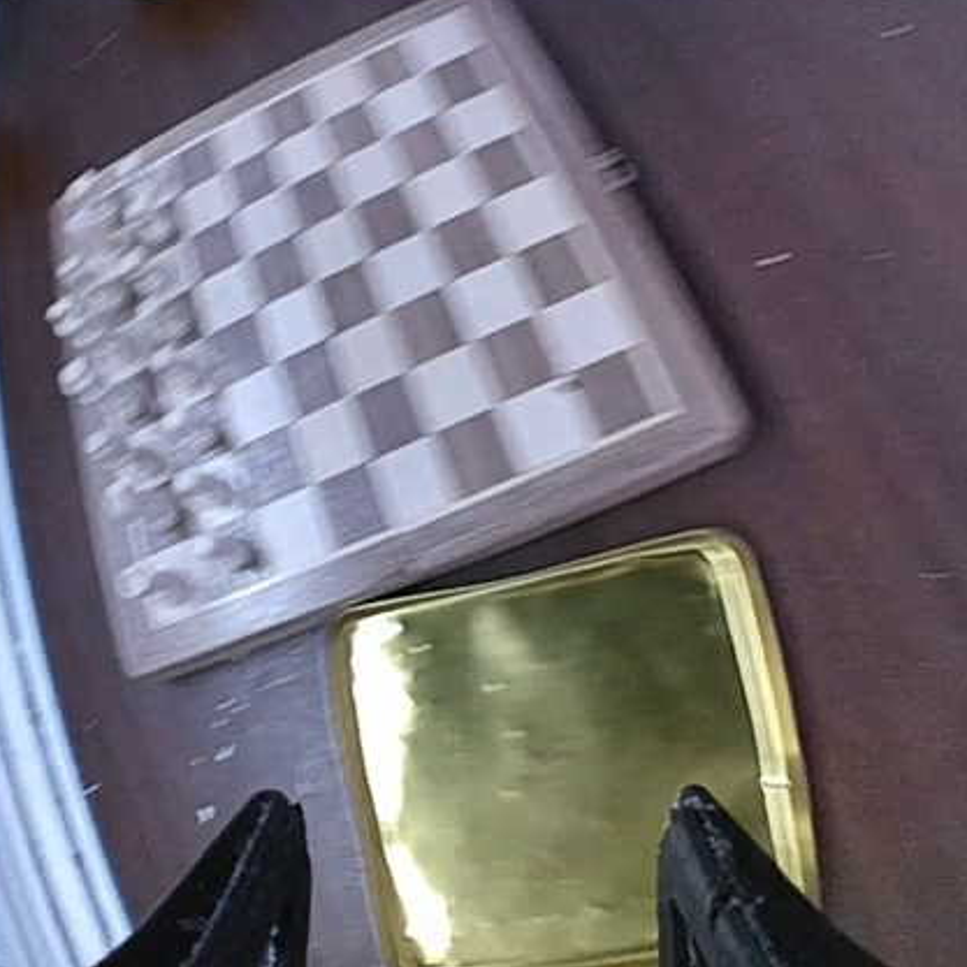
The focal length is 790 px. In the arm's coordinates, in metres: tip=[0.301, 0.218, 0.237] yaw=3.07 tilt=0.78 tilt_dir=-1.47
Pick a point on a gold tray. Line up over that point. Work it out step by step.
Gold tray: at (529, 720)
Where the gripper would land: (571, 729)
Error right in the image ~ -0.016 m
Error up in the image ~ 0.004 m
Image right, in the arm's axes = (cos(yaw), sin(yaw)) = (cos(3.07), sin(3.07)) = (-0.997, 0.072)
Image up, in the arm's axes = (-sin(yaw), cos(yaw)) = (-0.072, -0.997)
Move = error right * image right + error up * image up = -0.016 * (-0.997, 0.072) + 0.004 * (-0.072, -0.997) = (0.016, -0.005) m
New position = tip + move = (0.301, 0.218) + (0.016, -0.005) = (0.317, 0.213) m
Distance to move = sqrt(0.016**2 + (-0.005)**2) = 0.017 m
Lined up before the move (within 0.02 m)? 0.017 < 0.02, so yes
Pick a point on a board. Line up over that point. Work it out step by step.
Board: at (374, 321)
Where the gripper would land: (571, 729)
Error right in the image ~ -0.077 m
Error up in the image ~ 0.174 m
Image right, in the arm's axes = (cos(yaw), sin(yaw)) = (cos(3.07), sin(3.07)) = (-0.997, 0.072)
Image up, in the arm's axes = (-sin(yaw), cos(yaw)) = (-0.072, -0.997)
Move = error right * image right + error up * image up = -0.077 * (-0.997, 0.072) + 0.174 * (-0.072, -0.997) = (0.064, -0.179) m
New position = tip + move = (0.301, 0.218) + (0.064, -0.179) = (0.365, 0.039) m
Distance to move = sqrt(0.064**2 + (-0.179)**2) = 0.190 m
Lined up before the move (within 0.02 m)? 0.190 >= 0.02, so no
